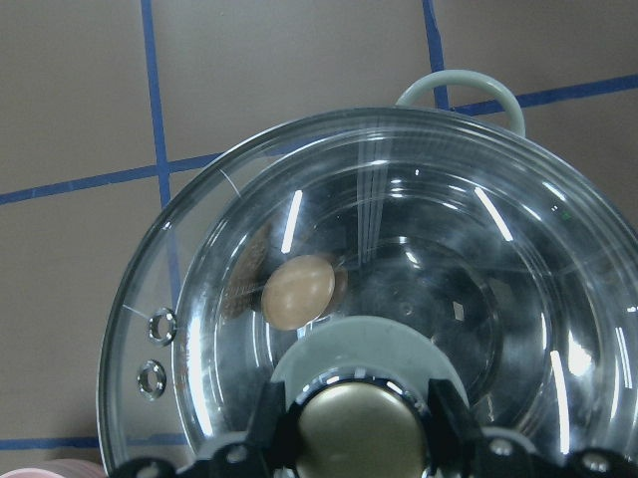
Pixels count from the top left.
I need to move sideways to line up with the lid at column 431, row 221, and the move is 51 mm right.
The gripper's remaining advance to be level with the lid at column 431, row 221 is 112 mm.
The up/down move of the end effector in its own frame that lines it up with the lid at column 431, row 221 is 59 mm up.
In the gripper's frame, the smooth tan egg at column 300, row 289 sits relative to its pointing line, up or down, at 13 mm up.
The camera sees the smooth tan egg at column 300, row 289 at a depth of 301 mm.
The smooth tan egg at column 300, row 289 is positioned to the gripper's left.
